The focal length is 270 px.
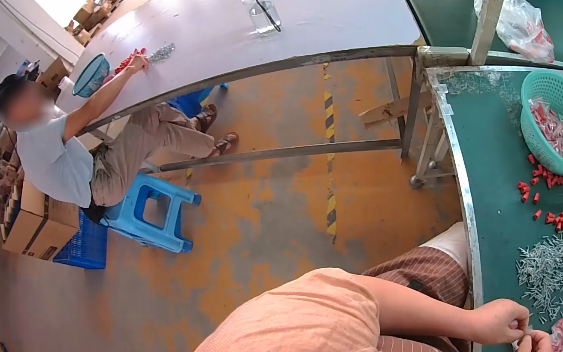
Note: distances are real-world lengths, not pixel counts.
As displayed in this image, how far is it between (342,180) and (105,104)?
3.851ft

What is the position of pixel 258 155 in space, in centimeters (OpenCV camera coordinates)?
(-12.5, -11.2, 143.4)

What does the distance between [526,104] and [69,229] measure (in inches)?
95.87

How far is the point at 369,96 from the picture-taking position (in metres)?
1.488

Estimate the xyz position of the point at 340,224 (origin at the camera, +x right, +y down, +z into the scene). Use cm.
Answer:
(29.0, 23.6, 126.4)

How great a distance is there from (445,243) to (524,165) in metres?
0.274

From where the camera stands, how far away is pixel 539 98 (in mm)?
400

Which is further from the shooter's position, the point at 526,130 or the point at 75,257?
the point at 75,257

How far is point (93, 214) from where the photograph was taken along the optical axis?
3.342 ft

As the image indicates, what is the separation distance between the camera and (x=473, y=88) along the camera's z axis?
519mm

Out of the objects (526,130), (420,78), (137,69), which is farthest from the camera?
(137,69)

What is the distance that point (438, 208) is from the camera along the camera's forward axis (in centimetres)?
112.1

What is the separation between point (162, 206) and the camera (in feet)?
5.670

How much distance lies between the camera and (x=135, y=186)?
112.2 cm

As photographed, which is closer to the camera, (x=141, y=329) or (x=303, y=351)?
(x=303, y=351)

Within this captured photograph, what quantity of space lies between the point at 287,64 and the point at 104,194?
92.4 cm

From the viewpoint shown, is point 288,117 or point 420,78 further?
point 288,117

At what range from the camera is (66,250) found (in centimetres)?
150.0

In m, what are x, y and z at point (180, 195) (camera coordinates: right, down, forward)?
(-0.581, 0.104, 1.433)

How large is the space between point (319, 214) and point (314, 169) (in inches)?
10.42

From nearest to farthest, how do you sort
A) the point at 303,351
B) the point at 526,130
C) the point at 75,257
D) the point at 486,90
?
the point at 303,351
the point at 526,130
the point at 486,90
the point at 75,257

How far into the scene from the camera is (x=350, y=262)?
1150 mm

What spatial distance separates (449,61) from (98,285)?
2.527 m
